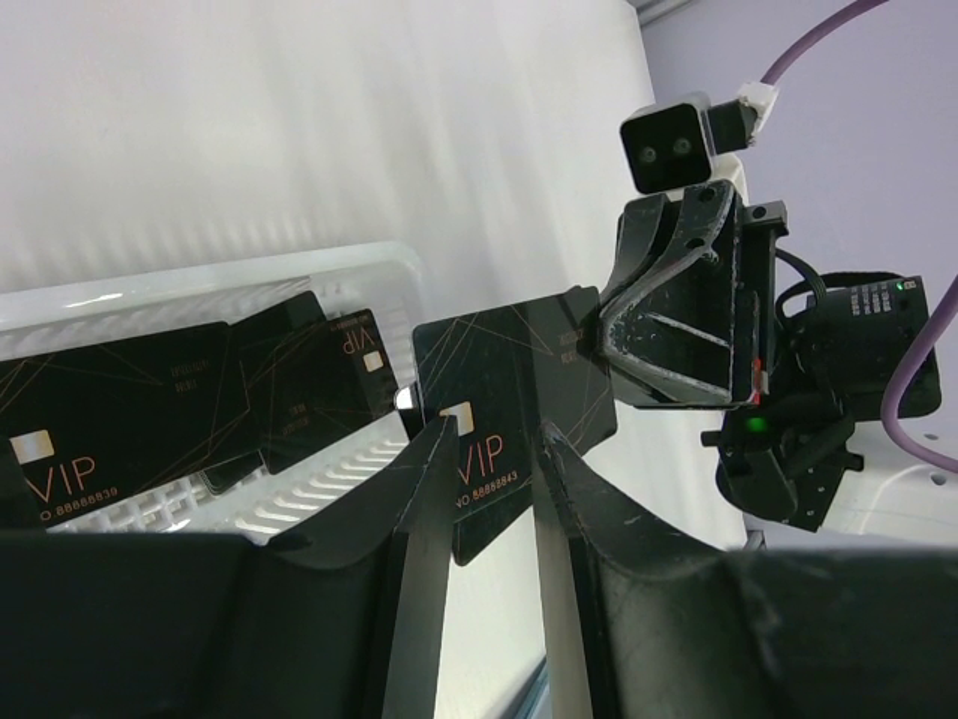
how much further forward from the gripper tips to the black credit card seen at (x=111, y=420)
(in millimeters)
29 millimeters
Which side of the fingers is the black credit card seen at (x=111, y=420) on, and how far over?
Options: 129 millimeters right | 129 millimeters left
129 millimeters left
